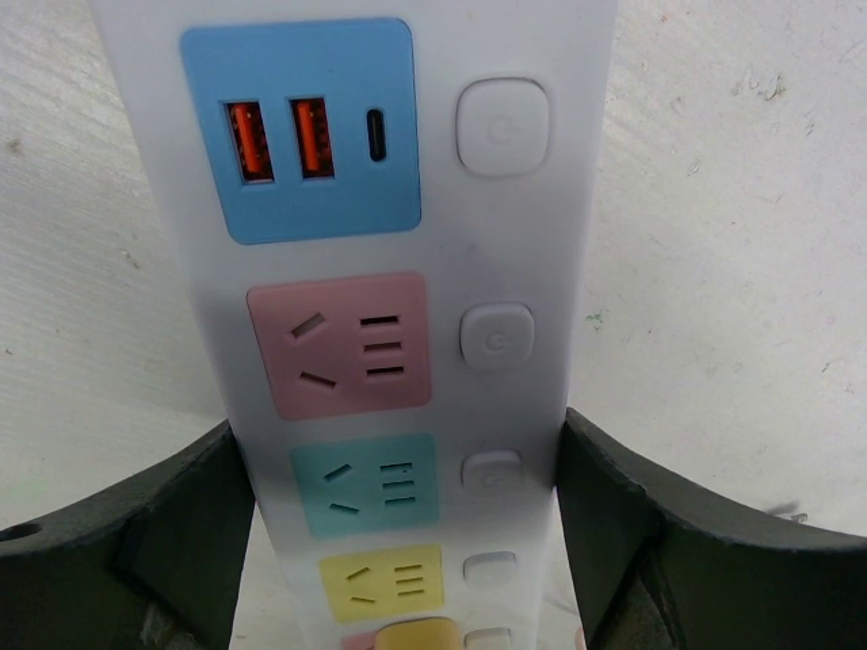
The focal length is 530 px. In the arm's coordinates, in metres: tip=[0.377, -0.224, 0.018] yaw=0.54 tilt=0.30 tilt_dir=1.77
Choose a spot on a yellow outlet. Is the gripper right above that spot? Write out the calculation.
Yellow outlet: pixel (396, 581)
Spot straight below the gripper: (413, 416)
Offset right in the image ≈ -0.008 m
Offset up in the image ≈ -0.042 m
Image right, in the arm's axes = (cos(yaw), sin(yaw)) = (cos(0.54), sin(0.54)) = (0.858, 0.514)
Image up, in the arm's axes = (-sin(yaw), cos(yaw)) = (-0.514, 0.858)
Move = offset right · image right + offset up · image up = -0.008 · (0.858, 0.514) + (-0.042) · (-0.514, 0.858) = (0.015, -0.040) m
Goal = tip + move = (0.377, -0.224) + (0.015, -0.040) = (0.392, -0.264) m
Length of the move = √(0.015² + (-0.040)²) = 0.043 m
Lined up (within 0.02 m)? 0.043 ≥ 0.02, so no
